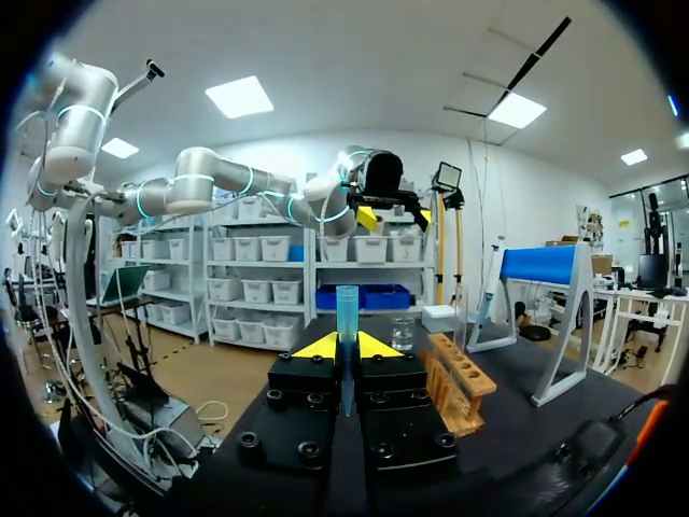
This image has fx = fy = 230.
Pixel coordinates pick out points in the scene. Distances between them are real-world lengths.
| distance from the spot at (523, 224) to the spot at (342, 208) | 3.15 meters |
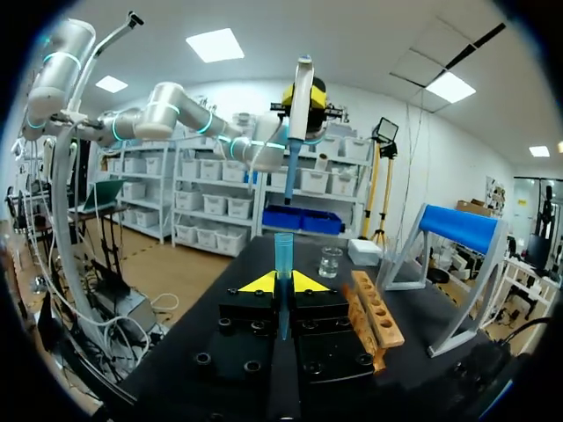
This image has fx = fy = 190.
| distance from the spot at (329, 102) to the spot at (250, 206) | 1.81 meters |
